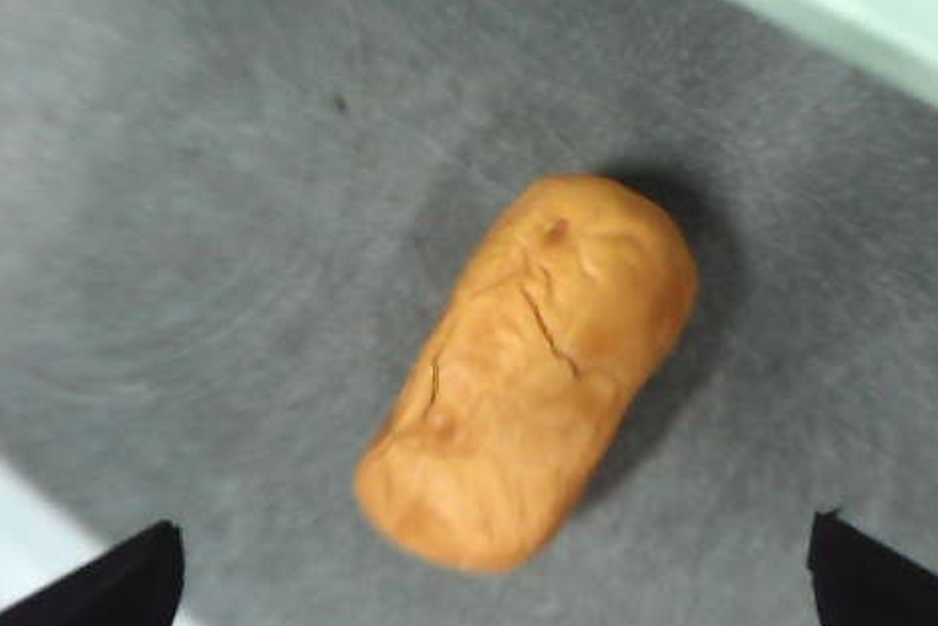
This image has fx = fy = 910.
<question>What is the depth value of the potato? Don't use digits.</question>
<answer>one hundred eighty-one millimetres</answer>
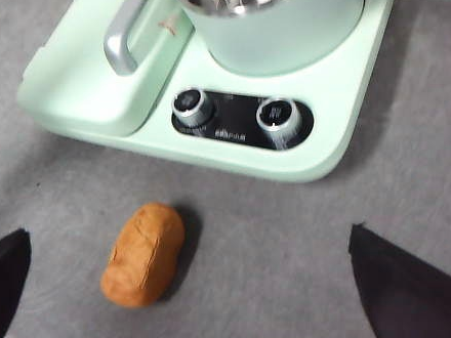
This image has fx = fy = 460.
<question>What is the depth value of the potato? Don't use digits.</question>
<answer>three hundred seventy-six millimetres</answer>
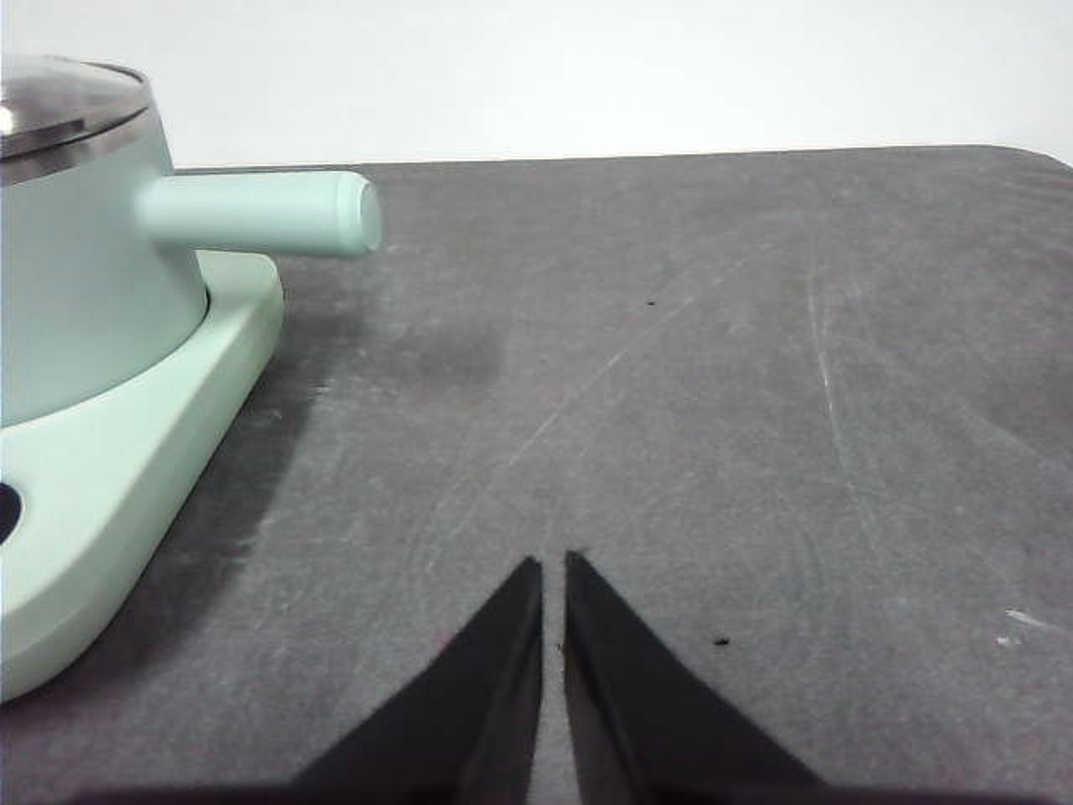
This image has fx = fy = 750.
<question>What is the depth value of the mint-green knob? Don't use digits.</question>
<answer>two hundred sixty-two millimetres</answer>
